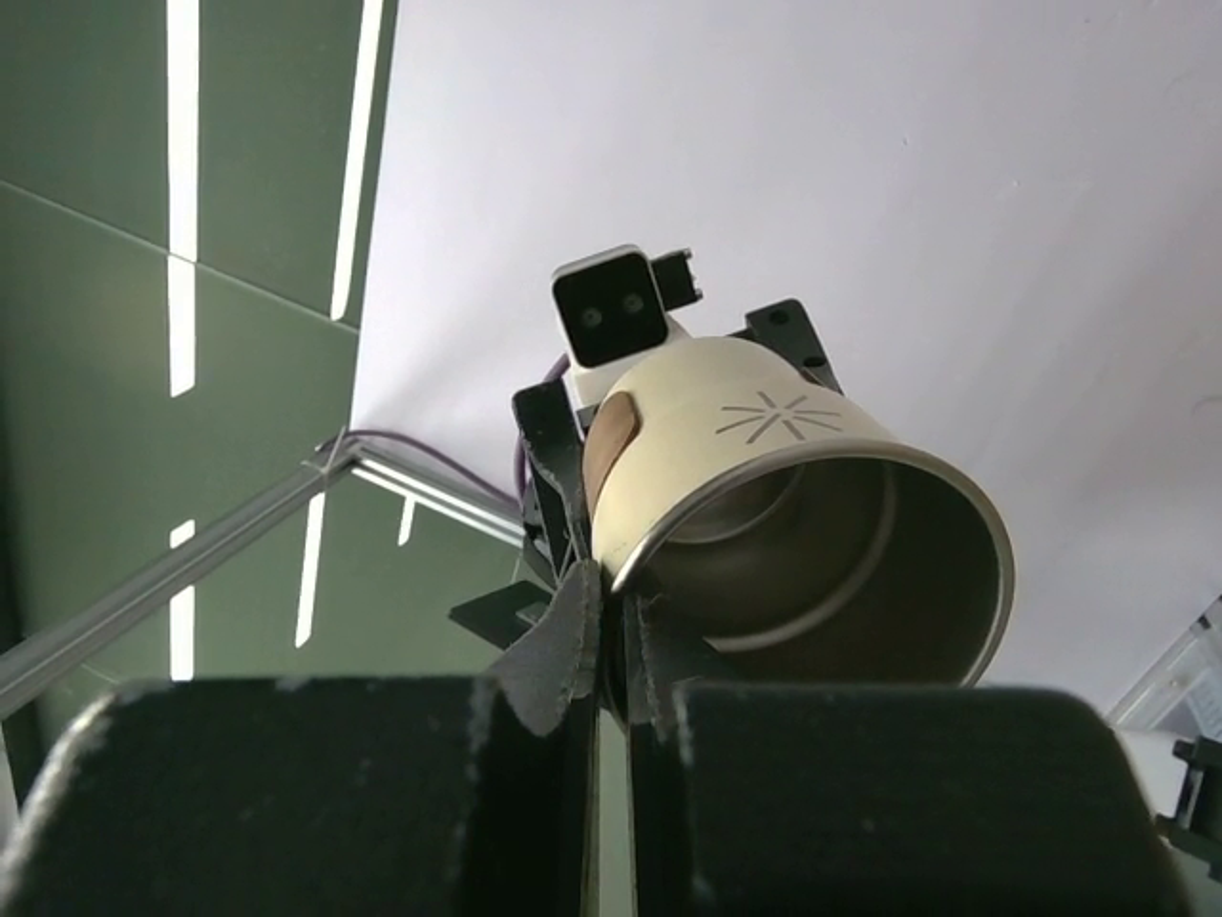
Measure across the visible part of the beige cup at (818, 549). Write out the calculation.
True size ≈ 8.3 cm
Edges: (635, 433), (990, 658)
Apparent size = sqrt((990 - 635)^2 + (658 - 433)^2) = 420 px
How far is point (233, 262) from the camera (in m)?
1.393
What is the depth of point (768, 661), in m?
0.166
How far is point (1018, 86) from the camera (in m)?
0.567
